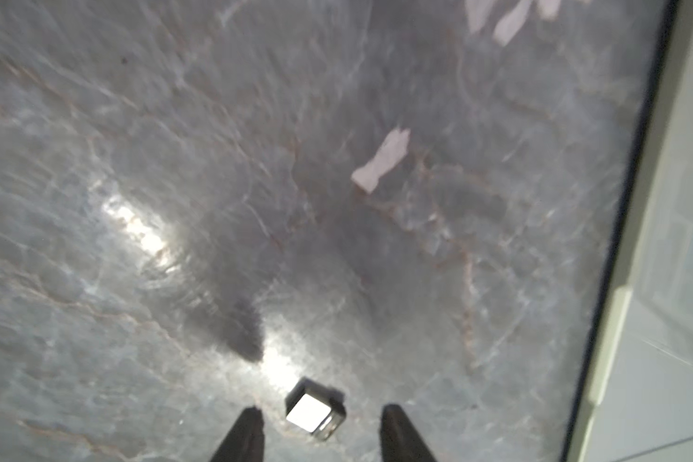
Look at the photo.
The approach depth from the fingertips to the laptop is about 37 mm.
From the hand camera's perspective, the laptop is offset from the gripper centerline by 78 mm down.
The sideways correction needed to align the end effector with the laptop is 181 mm to the right.
